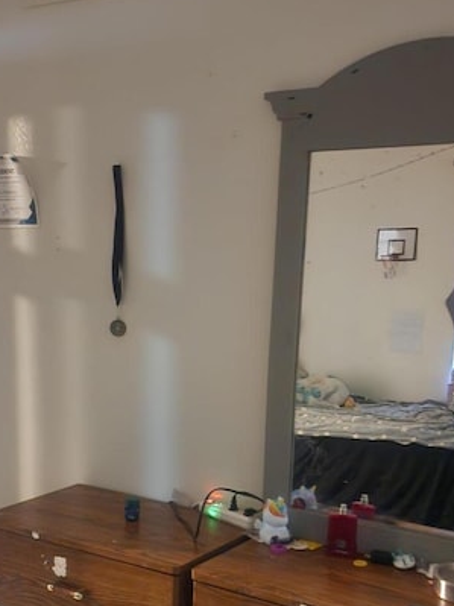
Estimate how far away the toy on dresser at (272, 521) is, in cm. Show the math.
Edge pixels: (273, 498), (273, 545)
Physical span: about 10.8 cm
Span in the image = 545 - 498 = 47 px
Focal length: about 840 px
Distance from the camera = focal length * physical span / span in the image = 840 * 10.8 / 47 = 193.0 cm
